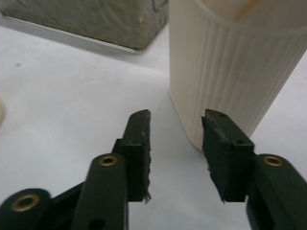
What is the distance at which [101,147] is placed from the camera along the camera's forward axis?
0.182 m

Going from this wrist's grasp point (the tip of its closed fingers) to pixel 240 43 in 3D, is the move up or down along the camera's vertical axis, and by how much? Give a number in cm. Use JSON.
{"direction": "up", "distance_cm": 3.8}

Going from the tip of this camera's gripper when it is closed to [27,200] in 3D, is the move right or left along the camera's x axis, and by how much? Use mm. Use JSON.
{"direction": "left", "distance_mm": 46}

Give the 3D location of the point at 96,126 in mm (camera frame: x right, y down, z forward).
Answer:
(-53, 10, 195)

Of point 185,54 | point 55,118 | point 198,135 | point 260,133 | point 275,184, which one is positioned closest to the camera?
point 275,184

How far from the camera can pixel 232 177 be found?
73 millimetres

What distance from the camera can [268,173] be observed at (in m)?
0.062

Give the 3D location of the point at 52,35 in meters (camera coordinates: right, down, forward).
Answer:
(-0.137, -0.108, 0.285)

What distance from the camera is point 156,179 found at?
6.39 inches

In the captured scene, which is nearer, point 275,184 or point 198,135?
point 275,184

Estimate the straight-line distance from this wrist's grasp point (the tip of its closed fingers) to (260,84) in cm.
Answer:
4.9

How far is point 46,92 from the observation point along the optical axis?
0.225 metres

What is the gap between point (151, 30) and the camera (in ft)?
0.793

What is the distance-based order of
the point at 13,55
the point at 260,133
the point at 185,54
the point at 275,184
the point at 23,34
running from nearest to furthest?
the point at 275,184 < the point at 185,54 < the point at 260,133 < the point at 13,55 < the point at 23,34

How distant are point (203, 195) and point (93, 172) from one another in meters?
0.111

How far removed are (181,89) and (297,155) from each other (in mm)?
109

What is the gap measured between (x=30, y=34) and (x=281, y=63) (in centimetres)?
31.5

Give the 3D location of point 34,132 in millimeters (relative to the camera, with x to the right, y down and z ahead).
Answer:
(-111, 17, 196)

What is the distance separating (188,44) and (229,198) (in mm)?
86

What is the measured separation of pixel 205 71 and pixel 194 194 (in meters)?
0.092

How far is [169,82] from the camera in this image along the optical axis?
22.0 centimetres

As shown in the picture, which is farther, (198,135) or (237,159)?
(198,135)

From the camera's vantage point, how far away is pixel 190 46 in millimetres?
120

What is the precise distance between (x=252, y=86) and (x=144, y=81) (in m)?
0.133

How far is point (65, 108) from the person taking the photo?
0.689ft

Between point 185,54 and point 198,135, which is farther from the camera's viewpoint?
point 198,135

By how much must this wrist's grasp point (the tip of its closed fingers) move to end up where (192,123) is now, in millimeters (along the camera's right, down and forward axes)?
(18, 0, 46)
